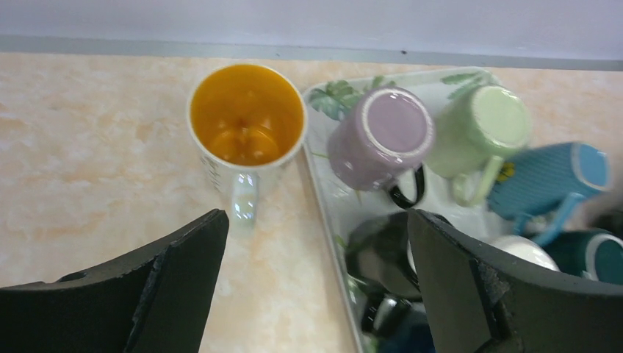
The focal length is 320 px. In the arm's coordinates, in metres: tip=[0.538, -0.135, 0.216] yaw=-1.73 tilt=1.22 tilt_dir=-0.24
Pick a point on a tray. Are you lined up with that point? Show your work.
Tray: at (349, 206)
Where the gripper would land, going straight down: (273, 257)
Offset right in the picture ≈ 0.081 m
Offset up in the picture ≈ 0.057 m
Picture right, in the arm's axes = (cos(yaw), sin(yaw)) = (cos(-1.73), sin(-1.73)) = (-0.159, -0.987)
Picture up, in the arm's axes = (-sin(yaw), cos(yaw)) = (0.987, -0.159)
Move = offset right * picture right + offset up * picture up = 0.081 * (-0.159, -0.987) + 0.057 * (0.987, -0.159) = (0.043, -0.089) m
Target = tip + move = (0.538, -0.135) + (0.043, -0.089) = (0.581, -0.224) m
Length of the move = sqrt(0.043^2 + (-0.089)^2) = 0.099 m
Lined up (within 0.02 m)? 0.099 >= 0.02, so no
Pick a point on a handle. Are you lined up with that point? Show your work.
Handle: at (245, 193)
Where the gripper would land, going straight down: (273, 257)
Offset right in the picture ≈ -0.033 m
Offset up in the picture ≈ 0.033 m
Picture right, in the arm's axes = (cos(yaw), sin(yaw)) = (cos(-1.73), sin(-1.73)) = (-0.159, -0.987)
Picture up, in the arm's axes = (-sin(yaw), cos(yaw)) = (0.987, -0.159)
Move = offset right * picture right + offset up * picture up = -0.033 * (-0.159, -0.987) + 0.033 * (0.987, -0.159) = (0.038, 0.027) m
Target = tip + move = (0.538, -0.135) + (0.038, 0.027) = (0.576, -0.108) m
Length of the move = sqrt(0.038^2 + 0.027^2) = 0.047 m
Lined up (within 0.02 m)? 0.047 >= 0.02, so no
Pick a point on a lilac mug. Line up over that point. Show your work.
Lilac mug: at (379, 145)
Where the gripper would land, going straight down: (273, 257)
Offset right in the picture ≈ 0.080 m
Offset up in the picture ≈ 0.090 m
Picture right, in the arm's axes = (cos(yaw), sin(yaw)) = (cos(-1.73), sin(-1.73)) = (-0.159, -0.987)
Picture up, in the arm's axes = (-sin(yaw), cos(yaw)) = (0.987, -0.159)
Move = offset right * picture right + offset up * picture up = 0.080 * (-0.159, -0.987) + 0.090 * (0.987, -0.159) = (0.076, -0.093) m
Target = tip + move = (0.538, -0.135) + (0.076, -0.093) = (0.614, -0.228) m
Length of the move = sqrt(0.076^2 + (-0.093)^2) = 0.120 m
Lined up to begin with (within 0.02 m)? 0.120 >= 0.02, so no
